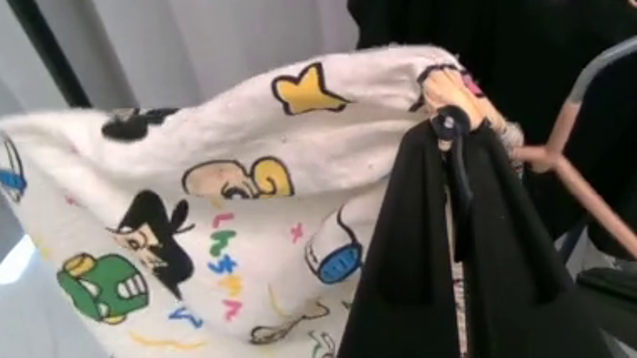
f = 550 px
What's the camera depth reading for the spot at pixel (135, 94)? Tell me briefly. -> Looks like 104.9 cm.
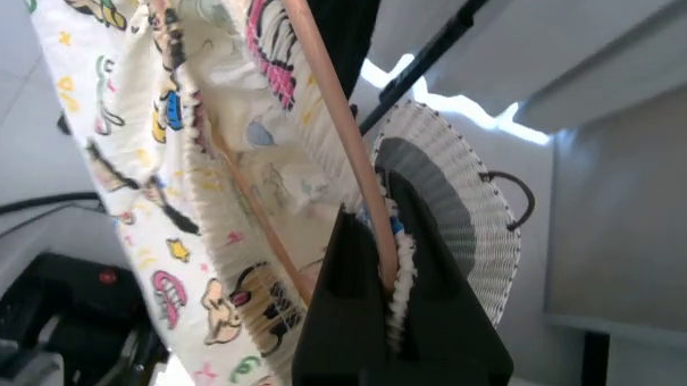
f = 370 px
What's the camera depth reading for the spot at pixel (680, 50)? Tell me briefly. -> Looks like 93.2 cm.
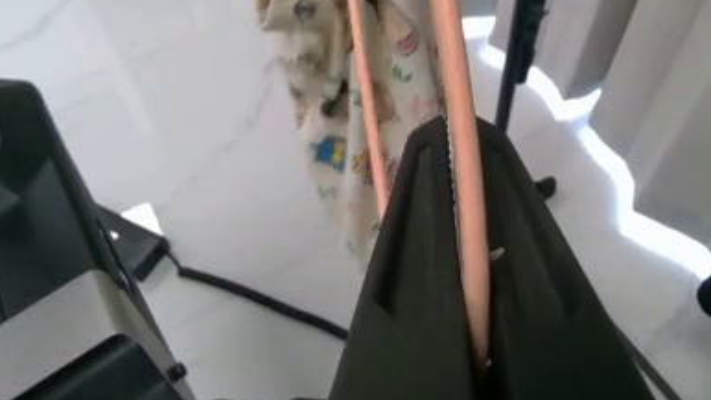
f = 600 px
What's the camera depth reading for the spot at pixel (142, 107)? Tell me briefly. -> Looks like 152.1 cm.
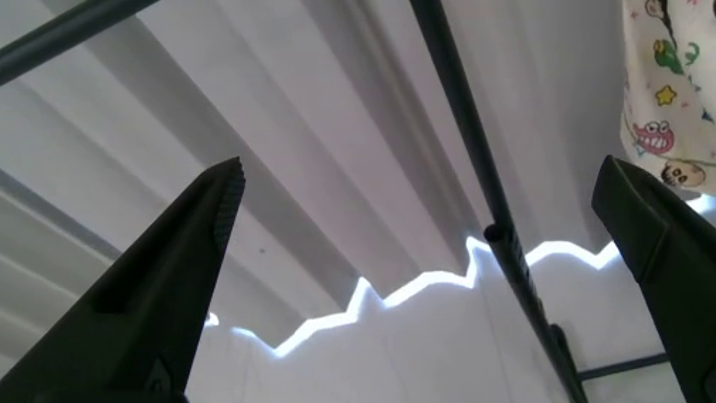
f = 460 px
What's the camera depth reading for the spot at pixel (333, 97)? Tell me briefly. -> Looks like 80.1 cm.
